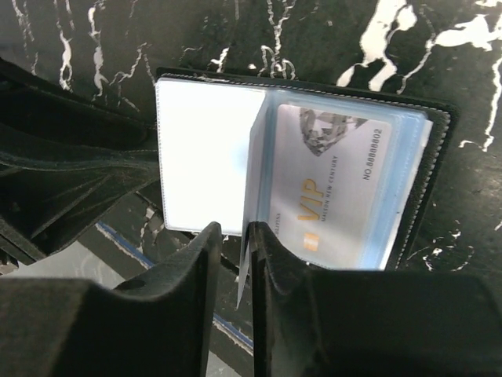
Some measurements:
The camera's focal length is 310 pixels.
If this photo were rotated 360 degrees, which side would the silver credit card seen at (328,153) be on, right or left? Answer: right
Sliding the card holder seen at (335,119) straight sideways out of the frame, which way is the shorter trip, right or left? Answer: right
